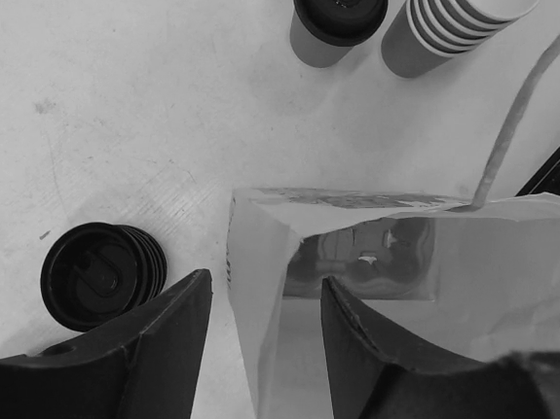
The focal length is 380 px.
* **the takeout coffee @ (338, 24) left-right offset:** 2.1 inches right
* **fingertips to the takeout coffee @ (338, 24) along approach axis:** 10.9 inches
